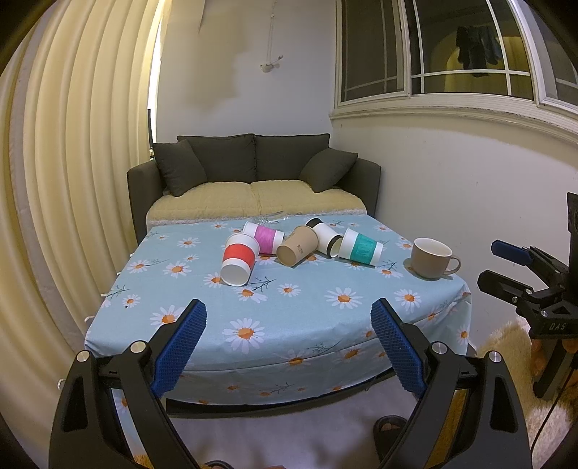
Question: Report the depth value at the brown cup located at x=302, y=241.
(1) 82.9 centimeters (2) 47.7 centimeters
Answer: 2

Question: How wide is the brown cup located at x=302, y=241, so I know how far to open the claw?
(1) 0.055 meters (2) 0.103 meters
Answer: 1

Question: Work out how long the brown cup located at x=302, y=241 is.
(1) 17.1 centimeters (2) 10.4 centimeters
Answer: 2

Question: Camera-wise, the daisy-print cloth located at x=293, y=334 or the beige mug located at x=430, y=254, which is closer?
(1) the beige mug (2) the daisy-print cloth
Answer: 2

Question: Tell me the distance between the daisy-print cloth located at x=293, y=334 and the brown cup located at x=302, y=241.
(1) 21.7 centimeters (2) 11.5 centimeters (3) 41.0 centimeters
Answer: 1

